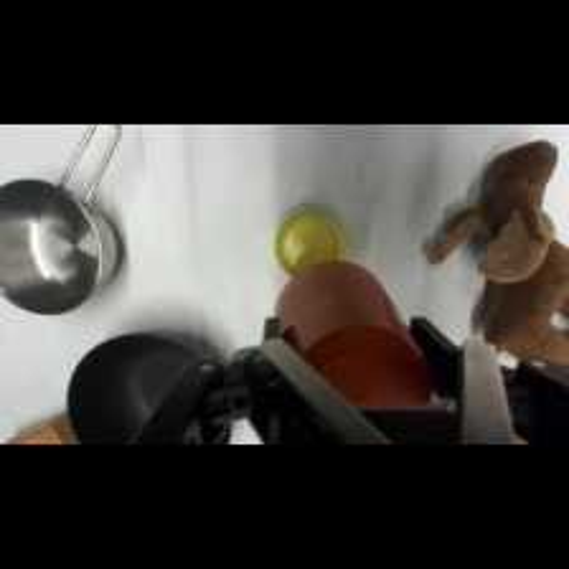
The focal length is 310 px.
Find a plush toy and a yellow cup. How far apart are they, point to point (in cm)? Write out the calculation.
Plush toy: at (509, 242), depth ≈ 25.5 cm
Yellow cup: at (311, 240), depth ≈ 24.6 cm
Offset in the image plane ≈ 16.5 cm
Depth offset = 25.5 − 24.6 = 0.9 cm
Distance = √(offset in the image plane² + depth offset²) = √(16.5² + 0.9²) = 16.5 cm
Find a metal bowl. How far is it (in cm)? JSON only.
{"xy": [52, 245], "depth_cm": 35.2}
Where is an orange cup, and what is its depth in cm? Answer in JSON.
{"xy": [356, 336], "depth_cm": 11.6}
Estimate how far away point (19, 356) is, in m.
0.38
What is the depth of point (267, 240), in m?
0.33
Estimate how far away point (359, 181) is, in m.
0.31
